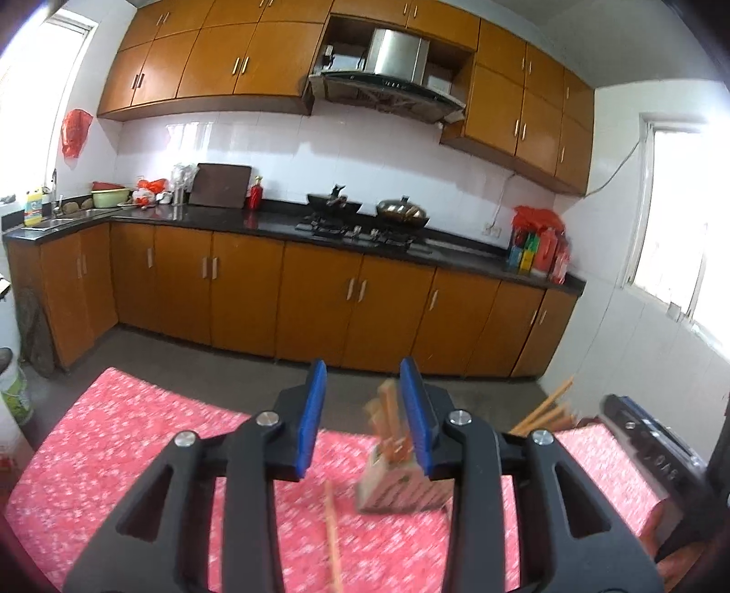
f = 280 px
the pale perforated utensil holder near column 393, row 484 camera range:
0.27m
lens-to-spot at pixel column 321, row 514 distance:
0.29m
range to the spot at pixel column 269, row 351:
1.50m
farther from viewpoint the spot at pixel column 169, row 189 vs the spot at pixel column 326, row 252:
the spot at pixel column 169, row 189
